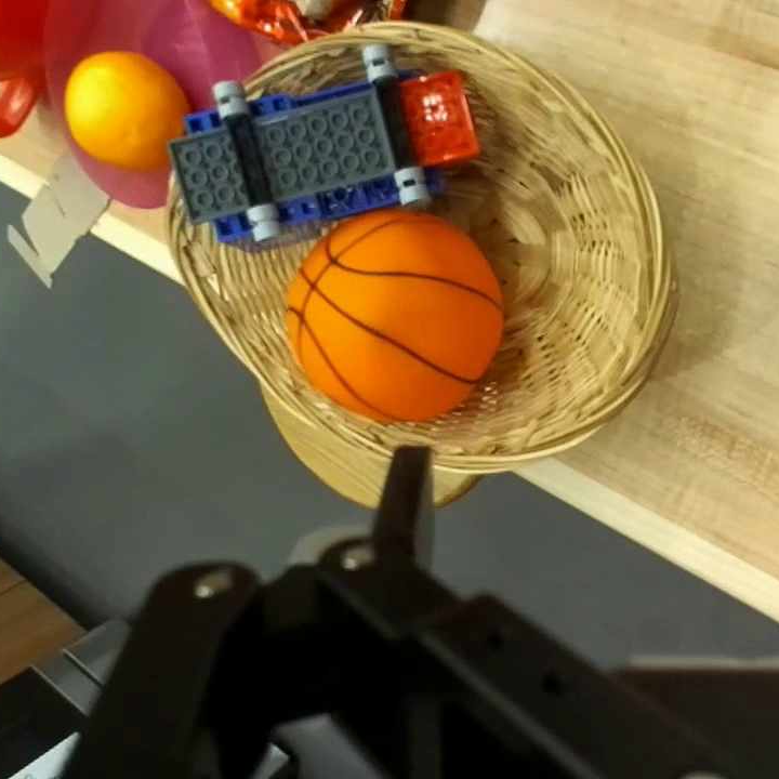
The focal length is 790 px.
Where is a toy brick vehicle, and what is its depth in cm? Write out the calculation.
Position in the image: (290, 160)
Endpoints: (176, 179), (468, 106)
Span in pixels = sqrt((468 - 176)**2 + (179 - 106)**2) = 301 px
True span ~ 11.2 cm
Depth = focal length * true span / span in pixels = 790 * 11.2 / 301 = 29.4 cm
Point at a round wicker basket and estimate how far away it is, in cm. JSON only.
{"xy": [550, 201], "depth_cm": 32.7}
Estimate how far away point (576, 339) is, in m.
0.33
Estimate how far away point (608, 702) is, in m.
0.08
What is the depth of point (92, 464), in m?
2.23
